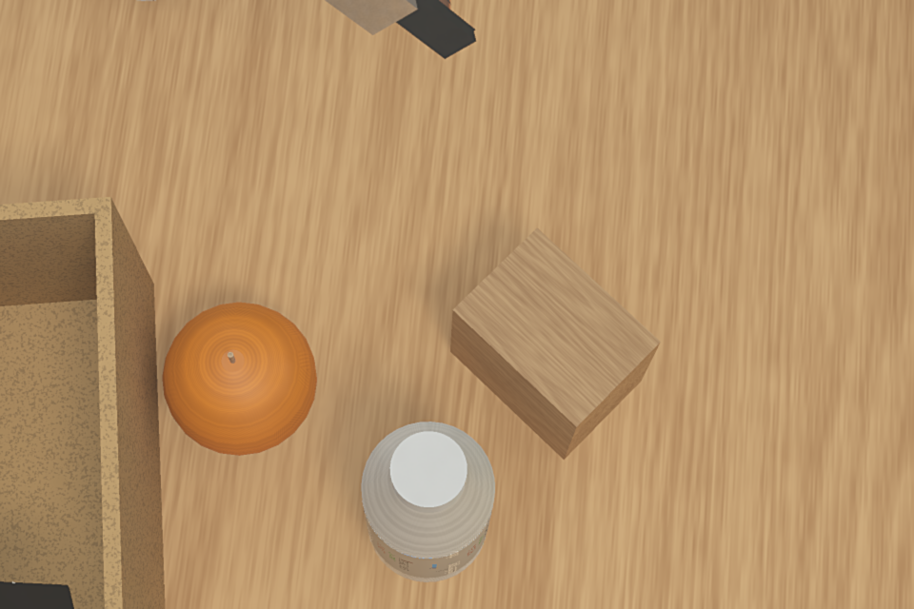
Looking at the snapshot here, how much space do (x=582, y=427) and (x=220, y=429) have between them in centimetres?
15.7

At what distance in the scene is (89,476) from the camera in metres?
0.800

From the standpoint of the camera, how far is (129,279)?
2.467ft

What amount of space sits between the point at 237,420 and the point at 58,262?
10.6 cm

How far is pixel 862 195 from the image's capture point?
0.850 metres

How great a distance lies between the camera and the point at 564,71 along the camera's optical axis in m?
0.865

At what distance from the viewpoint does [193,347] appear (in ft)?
2.496

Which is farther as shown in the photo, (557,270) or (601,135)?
(601,135)

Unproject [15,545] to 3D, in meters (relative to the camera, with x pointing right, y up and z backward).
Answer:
(-0.199, -0.109, -0.791)

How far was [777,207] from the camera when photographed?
0.847 metres

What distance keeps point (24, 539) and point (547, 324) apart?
0.842ft

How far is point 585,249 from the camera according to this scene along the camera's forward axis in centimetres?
83.9

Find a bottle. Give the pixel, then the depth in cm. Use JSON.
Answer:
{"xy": [427, 500], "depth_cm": 67.8}

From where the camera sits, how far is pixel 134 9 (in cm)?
87.0

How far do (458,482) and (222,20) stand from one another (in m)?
0.306

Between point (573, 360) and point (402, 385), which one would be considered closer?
point (573, 360)

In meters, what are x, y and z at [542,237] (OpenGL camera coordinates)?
(0.037, 0.029, -0.767)
